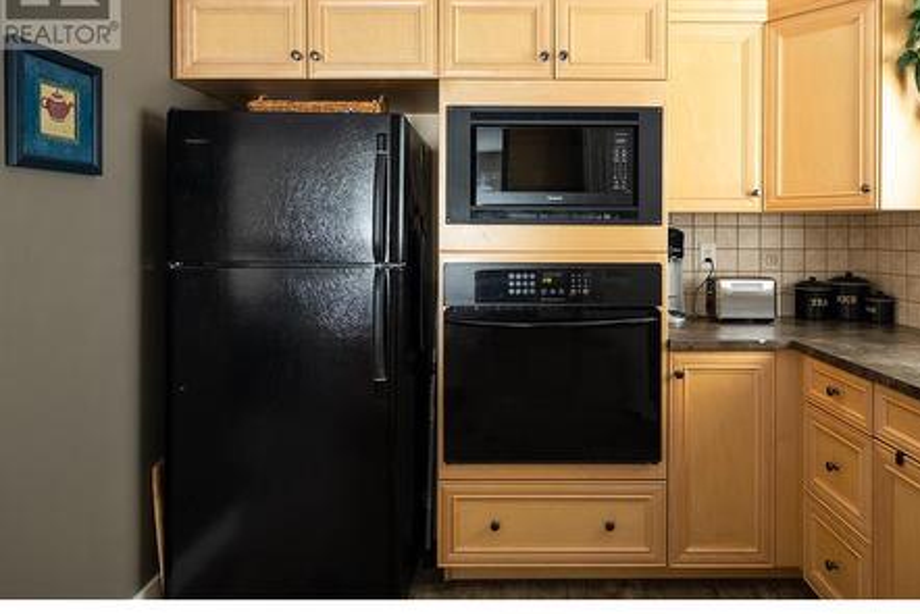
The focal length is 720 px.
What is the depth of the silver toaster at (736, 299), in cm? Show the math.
Edges: (704, 297), (777, 298)
Actual size ≈ 27.0 cm
Size in the image = √((777 - 704)² + (298 - 297)²) = 73 px
Depth = focal length · actual size / size in the image = 720 · 27.0 / 73 = 266.3 cm
